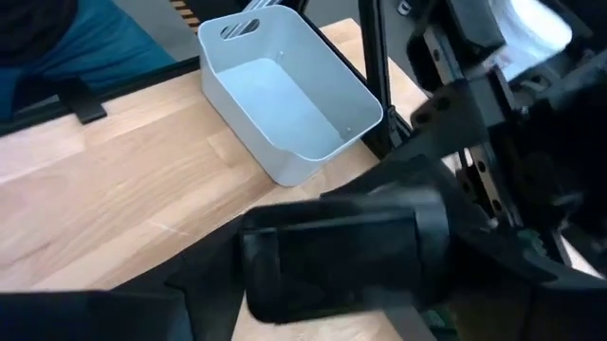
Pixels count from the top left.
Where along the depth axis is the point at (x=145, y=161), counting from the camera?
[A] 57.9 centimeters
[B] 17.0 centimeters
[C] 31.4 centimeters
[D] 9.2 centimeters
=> C
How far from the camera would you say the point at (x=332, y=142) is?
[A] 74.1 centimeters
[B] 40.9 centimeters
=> B
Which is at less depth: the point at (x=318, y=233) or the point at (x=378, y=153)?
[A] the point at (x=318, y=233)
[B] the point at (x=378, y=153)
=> A
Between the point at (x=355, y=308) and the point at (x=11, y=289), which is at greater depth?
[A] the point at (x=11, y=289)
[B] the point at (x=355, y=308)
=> A
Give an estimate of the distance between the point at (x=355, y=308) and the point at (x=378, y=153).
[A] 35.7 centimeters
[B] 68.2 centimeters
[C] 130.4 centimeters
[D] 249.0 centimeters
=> A
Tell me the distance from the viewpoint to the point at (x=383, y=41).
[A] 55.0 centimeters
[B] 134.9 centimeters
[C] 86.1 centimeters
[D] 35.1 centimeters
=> D
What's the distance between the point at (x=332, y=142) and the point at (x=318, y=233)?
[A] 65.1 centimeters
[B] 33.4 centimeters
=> B
